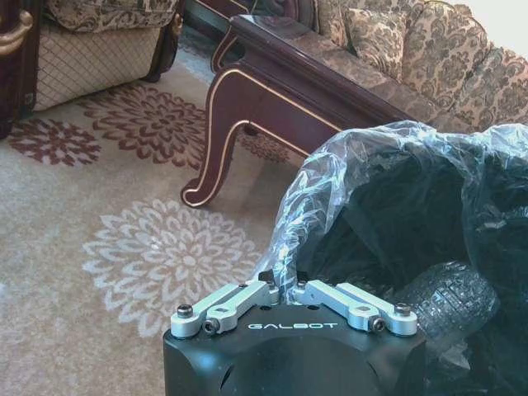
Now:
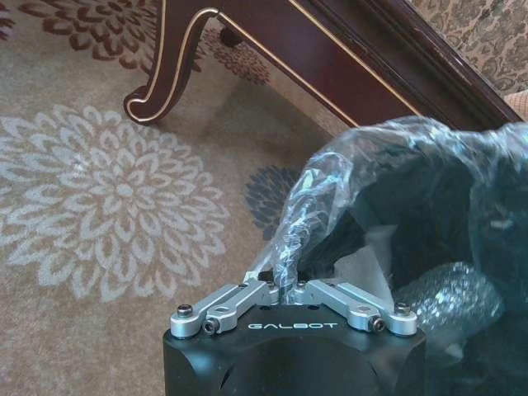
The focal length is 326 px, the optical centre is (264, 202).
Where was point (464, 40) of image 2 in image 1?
[456, 98]
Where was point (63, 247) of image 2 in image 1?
[152, 307]
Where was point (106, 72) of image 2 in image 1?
[164, 171]
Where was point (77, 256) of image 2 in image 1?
[163, 314]
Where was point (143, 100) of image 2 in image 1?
[196, 189]
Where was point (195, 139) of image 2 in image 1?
[237, 214]
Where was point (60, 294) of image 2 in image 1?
[155, 343]
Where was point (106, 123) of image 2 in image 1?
[169, 210]
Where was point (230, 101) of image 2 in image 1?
[259, 180]
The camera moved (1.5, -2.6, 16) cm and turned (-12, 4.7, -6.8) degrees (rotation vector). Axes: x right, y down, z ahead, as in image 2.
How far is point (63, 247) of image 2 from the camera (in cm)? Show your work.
In image 1: (152, 307)
Lens distortion: small
Corrected for the turn = (152, 307) rotated by (12, -4.7, 6.8) degrees = (119, 222)
Disparity in x = 119 - 63 = 56 px
Pixels from centre = 119 - 264 = -145 px
Depth = (focal length * move right - pixels from centre * move ahead) / disparity = (326 * 1.5 - (-145) * 16) / 56 = (489 - (-2320)) / 56 = 2809 / 56 = 50.2 cm
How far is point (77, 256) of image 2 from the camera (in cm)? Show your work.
In image 1: (163, 314)
Lens distortion: small
Corrected for the turn = (163, 314) rotated by (12, -4.7, 6.8) degrees = (130, 230)
Disparity in x = 130 - 77 = 53 px
Pixels from centre = 130 - 264 = -134 px
Depth = (focal length * move right - pixels from centre * move ahead) / disparity = (326 * 1.5 - (-134) * 16) / 53 = (489 - (-2144)) / 53 = 2633 / 53 = 49.7 cm
